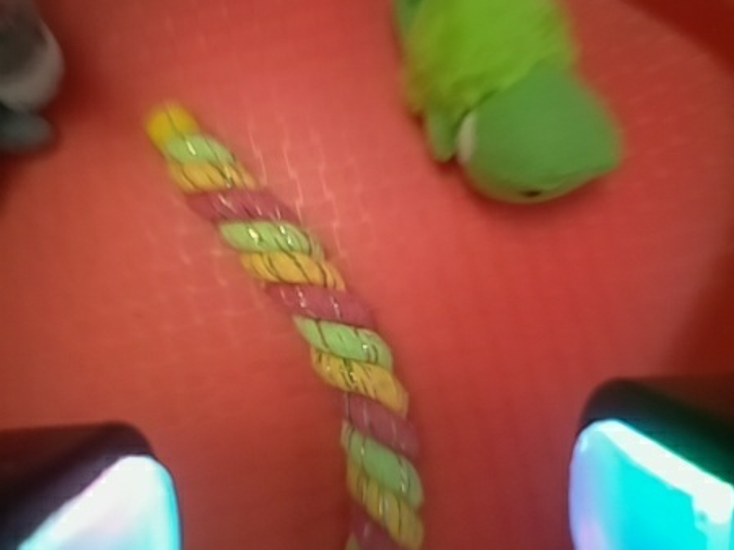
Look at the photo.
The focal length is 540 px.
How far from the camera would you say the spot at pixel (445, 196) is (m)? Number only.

0.152

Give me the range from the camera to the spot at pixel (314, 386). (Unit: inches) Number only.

5.8

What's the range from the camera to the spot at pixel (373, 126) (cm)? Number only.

15.3

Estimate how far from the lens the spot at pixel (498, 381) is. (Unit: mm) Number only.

148

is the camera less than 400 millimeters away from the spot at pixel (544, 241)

yes

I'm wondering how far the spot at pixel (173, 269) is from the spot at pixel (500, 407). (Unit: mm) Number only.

97

